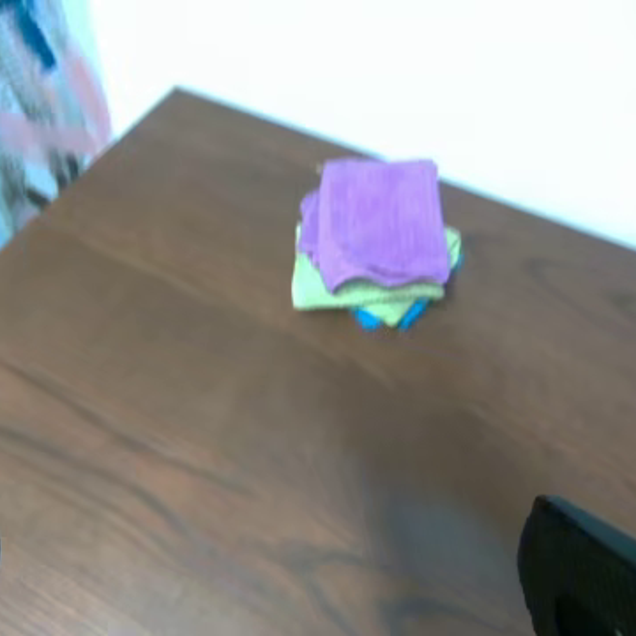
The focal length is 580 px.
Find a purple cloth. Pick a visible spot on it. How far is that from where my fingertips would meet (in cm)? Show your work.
Where the fingertips would meet: pixel (247, 522), depth: about 9.5 cm
Purple cloth: pixel (377, 230), depth: about 62.1 cm
Forward = object depth - fingertip depth = 62.1 - 9.5 = 52.6 cm
Right of the fingertips: about 13.5 cm
Down from the fingertips: about -13.0 cm
Total distance = sqrt(forward^2 + right^2 + down^2) = sqrt(52.6^2 + 13.5^2 + (-13.0)^2) = 55.8 cm
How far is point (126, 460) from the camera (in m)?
0.579
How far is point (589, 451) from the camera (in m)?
0.590
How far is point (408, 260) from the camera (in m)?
0.601
